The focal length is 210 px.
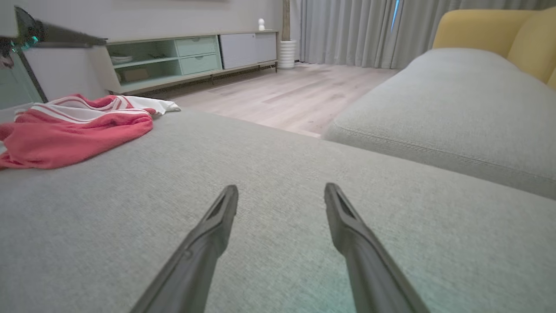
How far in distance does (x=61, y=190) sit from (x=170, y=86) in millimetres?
2528

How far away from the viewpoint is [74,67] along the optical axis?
5.250 ft

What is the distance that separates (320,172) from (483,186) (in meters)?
0.157

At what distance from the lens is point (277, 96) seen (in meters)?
1.916

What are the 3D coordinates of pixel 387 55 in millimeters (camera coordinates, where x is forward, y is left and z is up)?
(2930, -1511, 1646)

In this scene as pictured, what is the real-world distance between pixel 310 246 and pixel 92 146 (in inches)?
11.65

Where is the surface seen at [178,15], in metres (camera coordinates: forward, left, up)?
(2.039, 0.974, 1.548)

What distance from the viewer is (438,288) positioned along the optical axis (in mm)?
116

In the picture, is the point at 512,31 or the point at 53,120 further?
the point at 512,31

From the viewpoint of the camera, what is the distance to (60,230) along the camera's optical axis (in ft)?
0.540

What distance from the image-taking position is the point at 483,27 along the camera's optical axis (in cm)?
168.8

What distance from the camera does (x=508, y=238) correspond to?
0.145 metres

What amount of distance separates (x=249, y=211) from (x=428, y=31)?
353.0cm

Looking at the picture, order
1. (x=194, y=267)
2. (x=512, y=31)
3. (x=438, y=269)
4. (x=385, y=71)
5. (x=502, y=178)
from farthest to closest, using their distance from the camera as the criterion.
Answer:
1. (x=385, y=71)
2. (x=512, y=31)
3. (x=502, y=178)
4. (x=438, y=269)
5. (x=194, y=267)

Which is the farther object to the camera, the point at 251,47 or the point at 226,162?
the point at 251,47

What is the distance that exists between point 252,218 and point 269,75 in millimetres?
2895

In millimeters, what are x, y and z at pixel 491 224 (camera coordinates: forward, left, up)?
(156, -162, -38)

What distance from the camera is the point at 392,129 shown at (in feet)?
1.339

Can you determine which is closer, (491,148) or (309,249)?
(309,249)

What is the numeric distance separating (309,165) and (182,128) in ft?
0.742

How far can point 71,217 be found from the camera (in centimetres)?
17.7

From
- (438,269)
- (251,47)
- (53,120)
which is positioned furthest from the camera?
(251,47)

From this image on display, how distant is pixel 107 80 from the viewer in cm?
164.3
